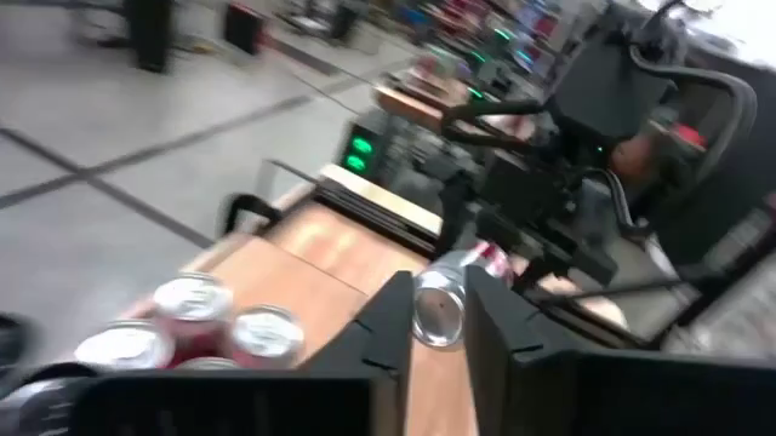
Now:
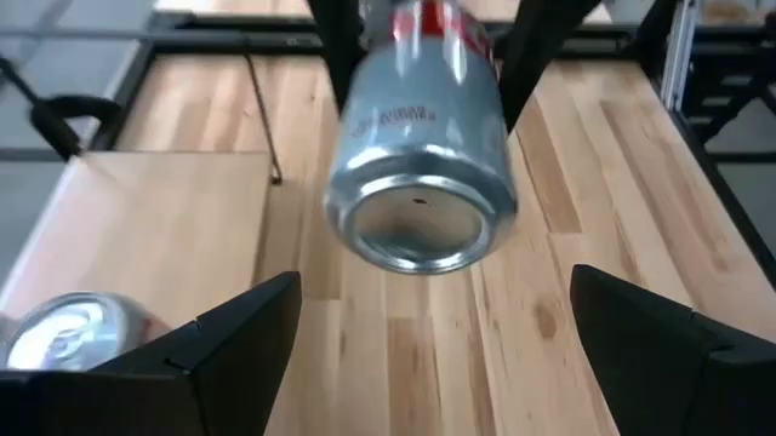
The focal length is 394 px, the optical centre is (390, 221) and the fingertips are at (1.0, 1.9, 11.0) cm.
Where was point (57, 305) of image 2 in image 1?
[262, 308]
